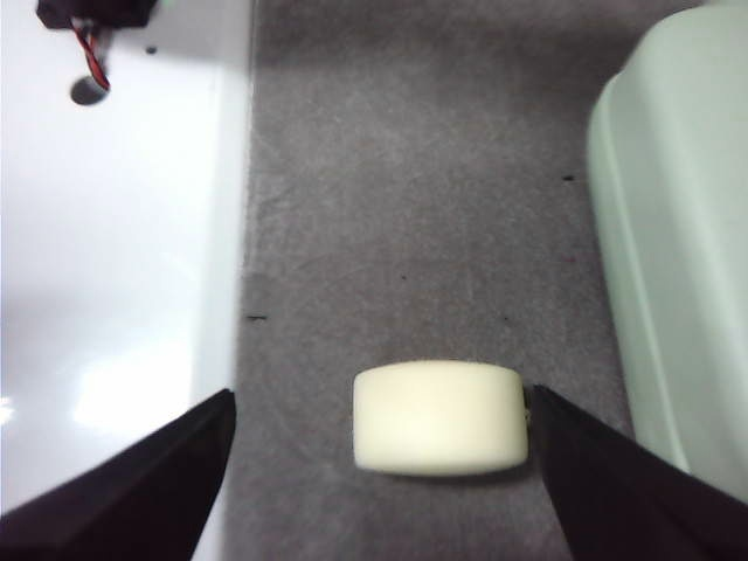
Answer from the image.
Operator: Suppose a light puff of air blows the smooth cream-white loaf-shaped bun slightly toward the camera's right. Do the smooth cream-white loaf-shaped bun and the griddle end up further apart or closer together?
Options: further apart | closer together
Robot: closer together
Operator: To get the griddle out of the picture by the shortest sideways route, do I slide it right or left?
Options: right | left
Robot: right
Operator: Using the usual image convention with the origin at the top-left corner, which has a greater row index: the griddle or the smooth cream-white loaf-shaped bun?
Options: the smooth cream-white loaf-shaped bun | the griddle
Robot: the smooth cream-white loaf-shaped bun
